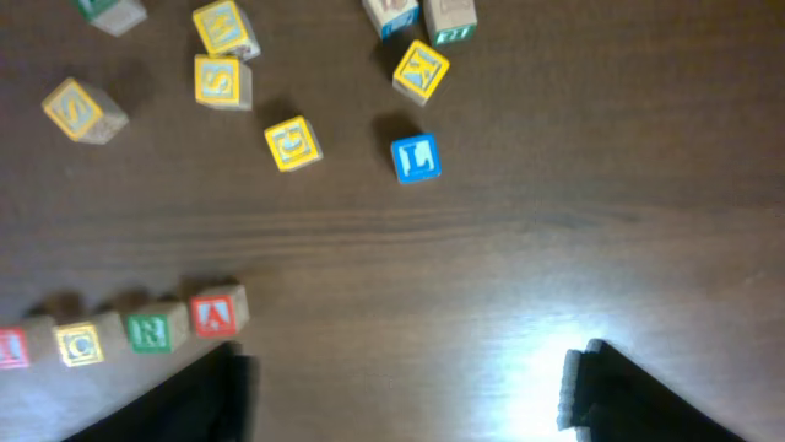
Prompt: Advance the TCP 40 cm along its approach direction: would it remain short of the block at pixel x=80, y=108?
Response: No.

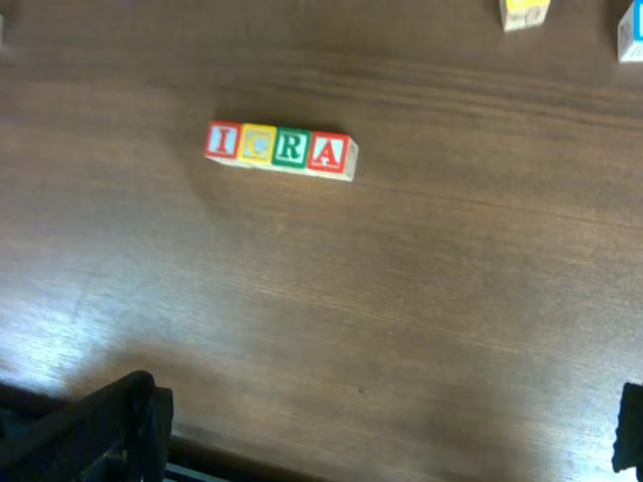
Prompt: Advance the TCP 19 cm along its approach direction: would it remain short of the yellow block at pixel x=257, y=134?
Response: Yes.

